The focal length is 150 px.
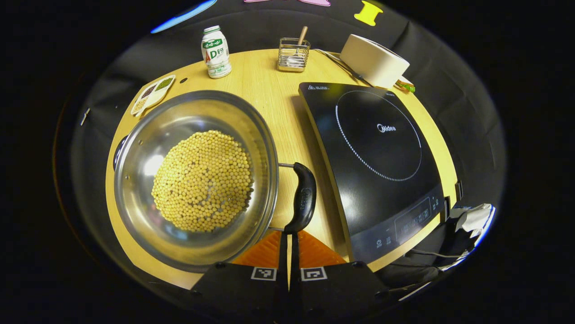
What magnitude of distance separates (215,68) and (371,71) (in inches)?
16.58

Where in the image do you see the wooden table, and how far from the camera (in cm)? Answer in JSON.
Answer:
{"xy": [270, 102], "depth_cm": 27.0}

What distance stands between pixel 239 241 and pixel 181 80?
523 millimetres

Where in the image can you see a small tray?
[153,94]

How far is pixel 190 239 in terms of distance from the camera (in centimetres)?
14.8

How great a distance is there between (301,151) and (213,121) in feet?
0.52

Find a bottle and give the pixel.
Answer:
(216, 51)

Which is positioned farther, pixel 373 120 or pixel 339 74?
pixel 339 74

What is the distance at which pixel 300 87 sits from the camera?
0.22m

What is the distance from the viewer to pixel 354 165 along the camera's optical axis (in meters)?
0.17

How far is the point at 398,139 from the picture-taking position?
196 millimetres

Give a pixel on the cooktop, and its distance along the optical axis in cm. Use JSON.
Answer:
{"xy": [378, 166], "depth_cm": 17.5}

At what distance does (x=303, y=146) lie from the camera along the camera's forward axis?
23.4 cm

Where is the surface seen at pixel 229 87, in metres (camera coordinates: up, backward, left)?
(0.206, -0.287, 0.141)

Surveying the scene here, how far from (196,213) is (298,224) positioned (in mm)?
155

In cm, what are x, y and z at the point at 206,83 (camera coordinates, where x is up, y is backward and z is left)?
(24.5, -29.3, 21.9)

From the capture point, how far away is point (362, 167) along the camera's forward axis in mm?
173

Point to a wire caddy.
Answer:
[293,54]

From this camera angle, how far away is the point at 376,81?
0.977ft

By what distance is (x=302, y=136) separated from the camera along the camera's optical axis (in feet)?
0.79

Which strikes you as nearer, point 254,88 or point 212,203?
point 212,203

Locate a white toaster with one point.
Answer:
(373, 61)

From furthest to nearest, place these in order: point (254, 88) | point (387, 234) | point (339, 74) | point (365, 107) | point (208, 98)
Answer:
point (339, 74) > point (254, 88) > point (365, 107) > point (208, 98) > point (387, 234)
